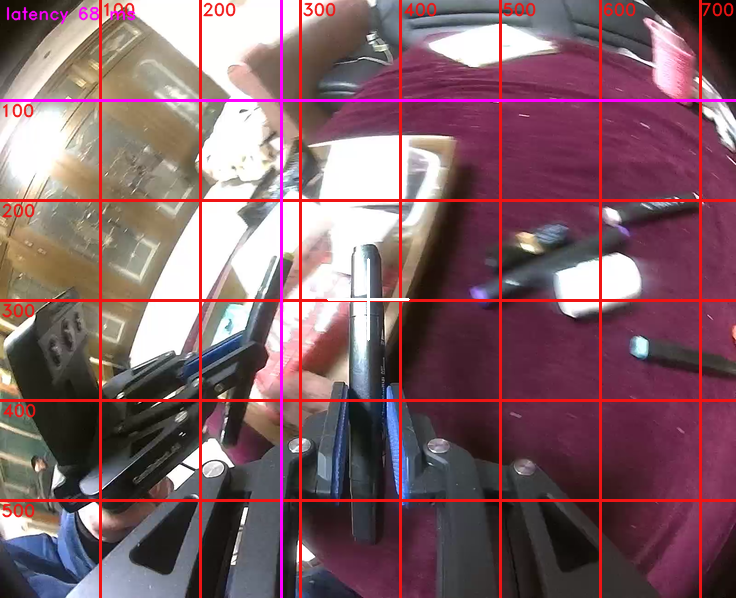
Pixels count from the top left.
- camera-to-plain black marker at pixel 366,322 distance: 122mm
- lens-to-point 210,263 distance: 1867mm
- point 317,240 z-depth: 239mm
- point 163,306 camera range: 2096mm
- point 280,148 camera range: 1319mm
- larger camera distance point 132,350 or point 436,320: Point 132,350
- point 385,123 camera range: 312mm
